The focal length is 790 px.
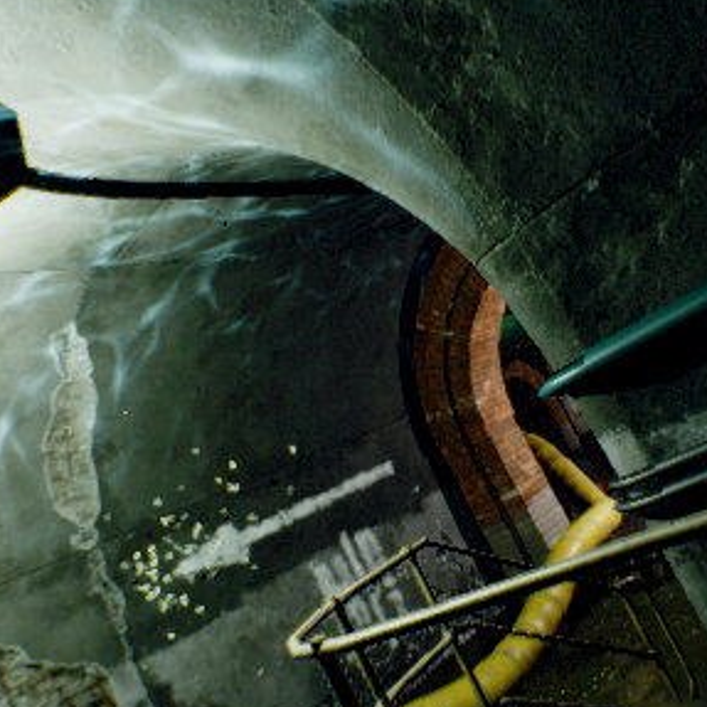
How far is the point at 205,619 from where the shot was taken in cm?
683

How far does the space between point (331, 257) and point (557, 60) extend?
501 cm

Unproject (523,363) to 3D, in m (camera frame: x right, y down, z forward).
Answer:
(6.83, 0.41, 30.47)

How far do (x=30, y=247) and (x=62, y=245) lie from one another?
0.19 m

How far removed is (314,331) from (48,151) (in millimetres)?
4203

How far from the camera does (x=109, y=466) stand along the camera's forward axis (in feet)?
21.7

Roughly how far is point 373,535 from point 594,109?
20.9 ft

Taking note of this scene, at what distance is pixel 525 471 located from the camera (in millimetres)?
9495

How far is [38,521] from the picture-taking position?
6.15m

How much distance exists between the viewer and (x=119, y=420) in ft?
21.7

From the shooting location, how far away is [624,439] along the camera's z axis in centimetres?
306

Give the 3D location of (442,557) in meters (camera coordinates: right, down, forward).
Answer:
(1.06, 2.35, 8.92)

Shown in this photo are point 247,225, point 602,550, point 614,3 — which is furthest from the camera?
point 247,225

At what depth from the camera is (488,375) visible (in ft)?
31.7

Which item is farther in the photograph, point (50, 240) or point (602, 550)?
point (50, 240)

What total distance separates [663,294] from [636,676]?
5.39 m

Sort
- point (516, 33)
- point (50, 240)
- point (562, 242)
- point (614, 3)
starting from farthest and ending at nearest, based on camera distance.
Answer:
point (50, 240), point (562, 242), point (516, 33), point (614, 3)

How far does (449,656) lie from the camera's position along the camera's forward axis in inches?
323

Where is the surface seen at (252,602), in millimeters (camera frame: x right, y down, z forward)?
(-856, 2232, 7177)

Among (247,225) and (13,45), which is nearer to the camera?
(13,45)

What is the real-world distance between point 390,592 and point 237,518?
1.93 meters

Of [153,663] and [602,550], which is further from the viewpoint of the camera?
[153,663]

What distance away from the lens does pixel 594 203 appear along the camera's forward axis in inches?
113
